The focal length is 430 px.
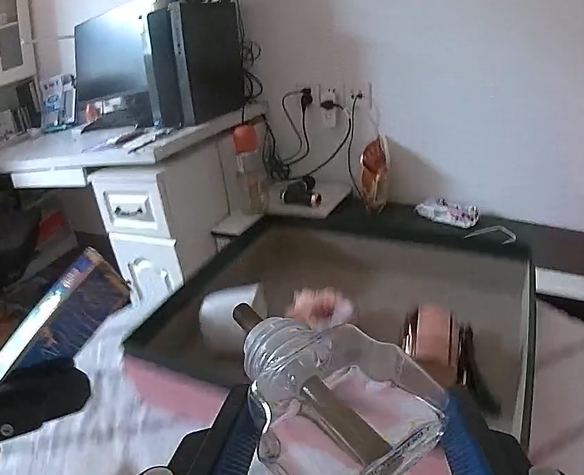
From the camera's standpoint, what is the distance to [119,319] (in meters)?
0.416

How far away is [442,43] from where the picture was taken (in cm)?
109.0

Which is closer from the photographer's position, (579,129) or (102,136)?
(579,129)

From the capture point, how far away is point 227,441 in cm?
8.6

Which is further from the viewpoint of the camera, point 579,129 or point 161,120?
point 161,120

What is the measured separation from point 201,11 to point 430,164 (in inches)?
32.68

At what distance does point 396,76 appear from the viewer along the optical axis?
119.5 centimetres

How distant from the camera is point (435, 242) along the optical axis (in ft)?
1.296

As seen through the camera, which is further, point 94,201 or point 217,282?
point 94,201

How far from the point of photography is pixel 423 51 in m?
1.127

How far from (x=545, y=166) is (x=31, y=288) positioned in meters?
2.229

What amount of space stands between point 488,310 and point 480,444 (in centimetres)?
31.3

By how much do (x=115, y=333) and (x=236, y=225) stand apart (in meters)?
0.884

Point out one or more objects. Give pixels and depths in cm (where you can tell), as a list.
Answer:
- white desk (133,200): 112.7 cm
- clear glass bottle (348,424)
- tray (524,366): 24.8 cm

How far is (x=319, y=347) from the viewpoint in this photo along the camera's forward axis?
113 mm

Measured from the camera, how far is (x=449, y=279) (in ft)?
1.308

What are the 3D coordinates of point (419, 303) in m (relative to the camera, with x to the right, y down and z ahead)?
(0.117, 0.059, 0.381)

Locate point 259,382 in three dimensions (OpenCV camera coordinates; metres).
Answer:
(-0.010, 0.039, 0.114)
